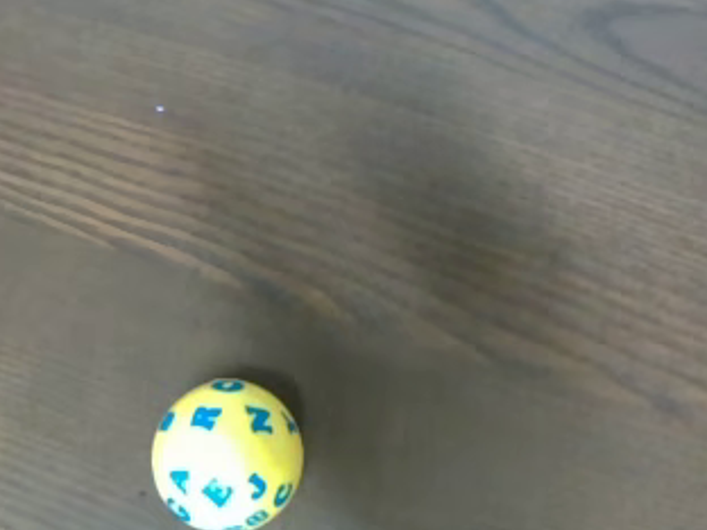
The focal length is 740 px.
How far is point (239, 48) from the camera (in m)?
0.451
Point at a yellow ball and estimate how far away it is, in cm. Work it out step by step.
Pixel: (227, 456)
Opposite edges: (172, 512), (281, 403)
Size in pixels = sqrt((281 - 172)**2 + (512 - 403)**2) = 154 px
Actual size ~ 6.3 cm
Depth = focal length * actual size / size in pixels = 740 * 6.3 / 154 = 30.3 cm
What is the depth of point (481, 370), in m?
0.383
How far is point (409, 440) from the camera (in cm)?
36.8
